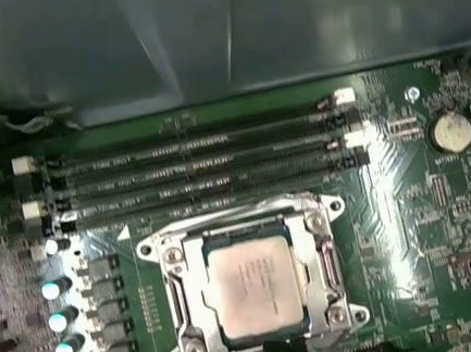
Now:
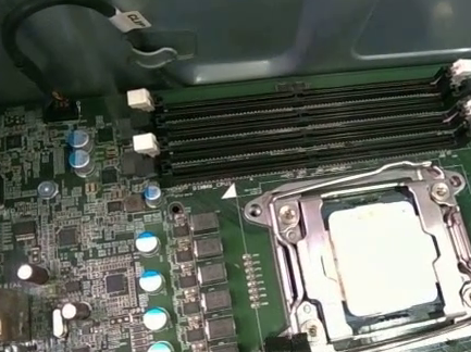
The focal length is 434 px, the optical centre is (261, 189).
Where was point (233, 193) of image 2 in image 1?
[126, 235]
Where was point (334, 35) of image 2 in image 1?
[203, 84]
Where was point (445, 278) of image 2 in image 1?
[312, 301]
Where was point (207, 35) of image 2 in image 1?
[73, 103]
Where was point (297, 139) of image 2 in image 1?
[181, 180]
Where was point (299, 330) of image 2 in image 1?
[186, 350]
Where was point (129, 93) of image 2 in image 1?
[13, 163]
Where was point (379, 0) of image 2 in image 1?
[232, 63]
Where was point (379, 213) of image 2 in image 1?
[255, 246]
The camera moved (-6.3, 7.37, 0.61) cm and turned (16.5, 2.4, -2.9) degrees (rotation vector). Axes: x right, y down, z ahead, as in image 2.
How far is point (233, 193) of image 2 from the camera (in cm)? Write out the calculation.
In image 1: (126, 235)
Lens distortion: small
With the camera's turn undone = (126, 235) rotated by (-16.5, -2.4, 2.9) degrees = (89, 363)
Disparity in y = 363 − 193 = 170 px
Pixels from centre = 363 − 189 = 174 px
Depth = (focal length × move down − pixels from centre × move ahead) / disparity = (434 × 7.37 − 174 × 0.61) / 170 = (3198.58 − 106.14) / 170 = 3092.44 / 170 = 18.2 cm
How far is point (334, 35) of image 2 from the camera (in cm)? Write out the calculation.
In image 1: (203, 84)
Lens distortion: small
With the camera's turn undone = (203, 84) rotated by (-16.5, -2.4, 2.9) degrees = (188, 208)
Disparity in y = 208 − 35 = 173 px
Pixels from centre = 208 − 189 = 19 px
Depth = (focal length × move down − pixels from centre × move ahead) / disparity = (434 × 7.37 − 19 × 0.61) / 173 = (3198.58 − 11.59) / 173 = 3186.99 / 173 = 18.4 cm
